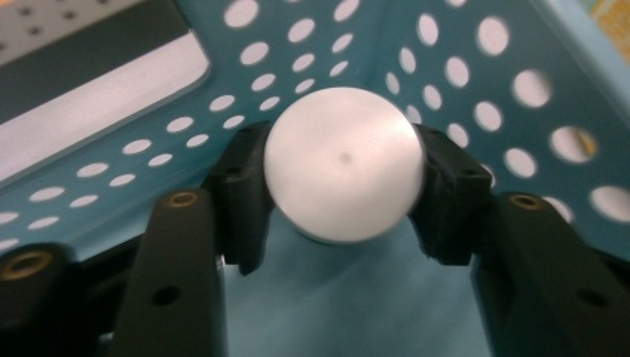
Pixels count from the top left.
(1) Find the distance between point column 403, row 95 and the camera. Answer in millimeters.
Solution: Around 120 mm.
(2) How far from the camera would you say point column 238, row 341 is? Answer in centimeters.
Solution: Around 12 cm.
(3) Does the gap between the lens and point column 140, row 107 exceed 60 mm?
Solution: Yes.
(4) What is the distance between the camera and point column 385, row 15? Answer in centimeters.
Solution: Around 10 cm.
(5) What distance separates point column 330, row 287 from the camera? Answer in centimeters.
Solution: Around 13 cm.
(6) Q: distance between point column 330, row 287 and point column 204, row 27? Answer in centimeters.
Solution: Around 10 cm.
